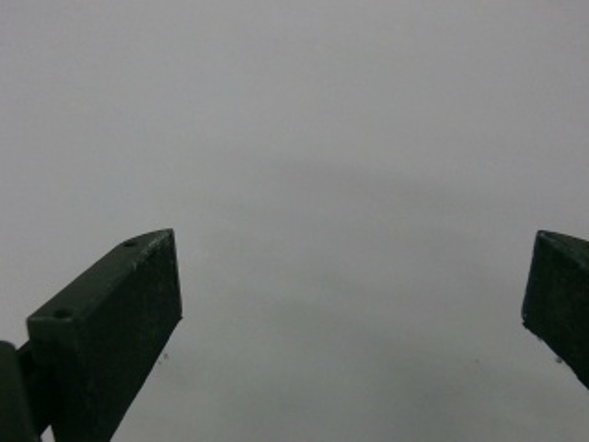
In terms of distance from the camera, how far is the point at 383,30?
241 millimetres

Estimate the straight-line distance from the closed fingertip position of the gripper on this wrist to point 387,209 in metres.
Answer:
0.055

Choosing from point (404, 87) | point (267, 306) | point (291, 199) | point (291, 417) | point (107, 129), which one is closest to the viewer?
point (291, 417)

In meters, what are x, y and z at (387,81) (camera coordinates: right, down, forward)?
(0.050, -0.074, 0.210)

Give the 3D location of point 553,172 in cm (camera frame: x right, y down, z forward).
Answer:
(11.6, -2.2, 17.2)

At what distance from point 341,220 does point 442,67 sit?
0.123 metres

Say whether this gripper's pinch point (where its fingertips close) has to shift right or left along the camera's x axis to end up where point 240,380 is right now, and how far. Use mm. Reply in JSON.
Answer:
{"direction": "left", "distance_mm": 31}

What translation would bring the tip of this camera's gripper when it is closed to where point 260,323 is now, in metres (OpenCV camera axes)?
(-0.026, 0.027, 0.021)

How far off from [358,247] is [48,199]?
0.404 feet

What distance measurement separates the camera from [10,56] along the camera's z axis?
8.69 inches

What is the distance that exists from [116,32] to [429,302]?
0.226m

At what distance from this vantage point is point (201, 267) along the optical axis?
145 millimetres

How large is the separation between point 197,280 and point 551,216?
0.465 feet

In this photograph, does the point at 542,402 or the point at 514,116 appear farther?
the point at 514,116

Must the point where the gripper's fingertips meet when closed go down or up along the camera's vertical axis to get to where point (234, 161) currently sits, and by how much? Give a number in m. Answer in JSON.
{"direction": "up", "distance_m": 0.032}

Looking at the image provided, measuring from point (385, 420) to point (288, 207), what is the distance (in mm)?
84

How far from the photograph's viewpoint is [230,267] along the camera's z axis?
0.145 meters

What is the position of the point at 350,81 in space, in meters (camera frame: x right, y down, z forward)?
(0.030, -0.074, 0.210)

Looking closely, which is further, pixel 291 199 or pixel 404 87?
pixel 404 87

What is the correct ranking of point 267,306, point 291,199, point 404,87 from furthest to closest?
point 404,87, point 291,199, point 267,306

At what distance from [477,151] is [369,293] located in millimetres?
92

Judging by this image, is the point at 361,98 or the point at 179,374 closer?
the point at 179,374

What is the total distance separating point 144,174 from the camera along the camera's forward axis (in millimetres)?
171

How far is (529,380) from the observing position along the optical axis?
121 mm

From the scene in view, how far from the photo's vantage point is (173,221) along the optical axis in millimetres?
157

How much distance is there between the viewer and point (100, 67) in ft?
0.708

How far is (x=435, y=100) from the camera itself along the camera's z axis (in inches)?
7.91
